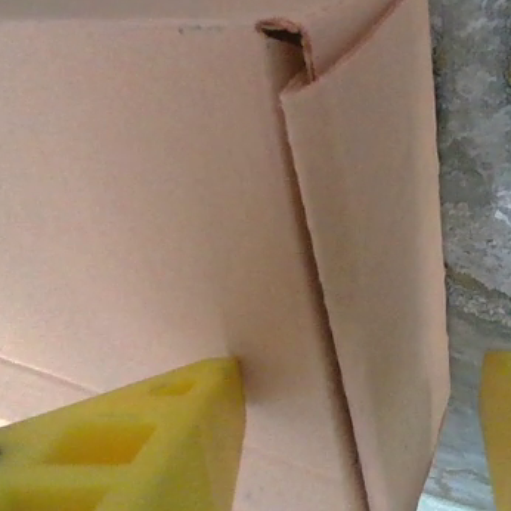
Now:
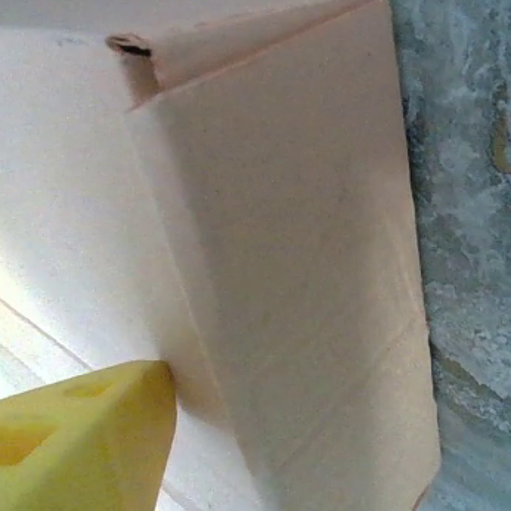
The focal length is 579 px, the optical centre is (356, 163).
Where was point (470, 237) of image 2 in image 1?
[484, 155]
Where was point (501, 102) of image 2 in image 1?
out of view
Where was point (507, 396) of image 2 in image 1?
out of view
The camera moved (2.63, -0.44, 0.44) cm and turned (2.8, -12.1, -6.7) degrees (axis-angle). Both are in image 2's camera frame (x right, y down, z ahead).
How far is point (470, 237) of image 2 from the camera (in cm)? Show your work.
Same point in image 1: (484, 155)
Lens distortion: small
With the camera's turn undone = (484, 155) rotated by (-2.8, 12.1, 6.7) degrees = (619, 207)
Shift in x = 619 - 470 = 149 px
Pixels from centre = 619 - 356 = 263 px
Depth = (focal length × move right - pixels from centre × move ahead) / shift = (579 × 2.63 - 263 × 0.44) / 149 = (1522.77 - 115.72) / 149 = 1407.05 / 149 = 9.4 cm
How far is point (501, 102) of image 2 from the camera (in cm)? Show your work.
Same point in image 1: out of view, so can't triangulate
Depth by eye ≈ 8.0 cm
